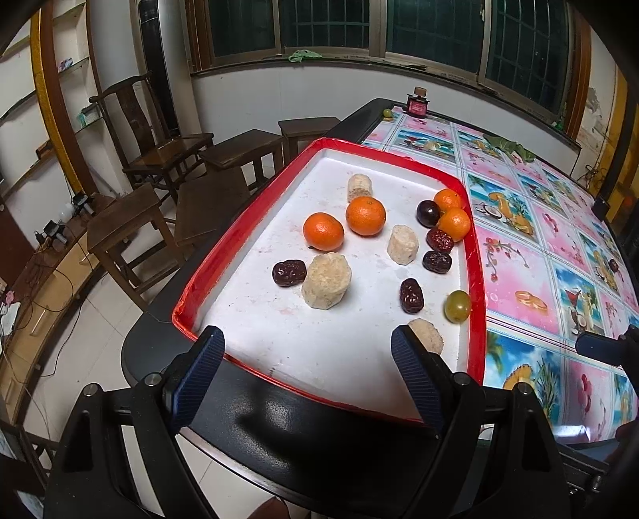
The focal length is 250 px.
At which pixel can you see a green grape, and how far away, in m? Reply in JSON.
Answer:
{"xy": [457, 305], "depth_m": 0.161}

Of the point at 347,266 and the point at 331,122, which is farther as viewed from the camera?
the point at 331,122

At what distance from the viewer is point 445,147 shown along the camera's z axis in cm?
41.8

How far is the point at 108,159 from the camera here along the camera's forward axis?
122.2cm

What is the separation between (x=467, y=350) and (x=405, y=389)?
0.058 m

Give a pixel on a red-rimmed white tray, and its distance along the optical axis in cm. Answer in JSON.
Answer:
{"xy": [477, 279], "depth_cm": 17.2}

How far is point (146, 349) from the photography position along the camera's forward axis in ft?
0.517

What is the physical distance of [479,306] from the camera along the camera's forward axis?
0.155 meters

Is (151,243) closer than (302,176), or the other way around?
(302,176)

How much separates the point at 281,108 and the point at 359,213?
1.584 m

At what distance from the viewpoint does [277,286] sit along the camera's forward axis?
190 mm

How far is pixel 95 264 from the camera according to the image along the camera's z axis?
3.506ft

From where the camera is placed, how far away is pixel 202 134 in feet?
4.131

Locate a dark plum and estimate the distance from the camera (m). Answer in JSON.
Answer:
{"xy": [428, 211], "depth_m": 0.229}

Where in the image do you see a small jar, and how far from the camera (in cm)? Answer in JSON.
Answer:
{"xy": [417, 104], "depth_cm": 52.3}

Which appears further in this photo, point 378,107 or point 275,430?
point 378,107

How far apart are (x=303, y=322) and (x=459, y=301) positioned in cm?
12.1

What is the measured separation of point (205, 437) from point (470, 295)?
22.8 cm

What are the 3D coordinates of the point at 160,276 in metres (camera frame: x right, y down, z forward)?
(-0.720, 0.073, 1.053)

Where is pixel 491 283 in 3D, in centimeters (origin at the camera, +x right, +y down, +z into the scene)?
(18.6, 2.2, 19.8)

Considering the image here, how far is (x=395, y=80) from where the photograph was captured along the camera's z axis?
1.038m
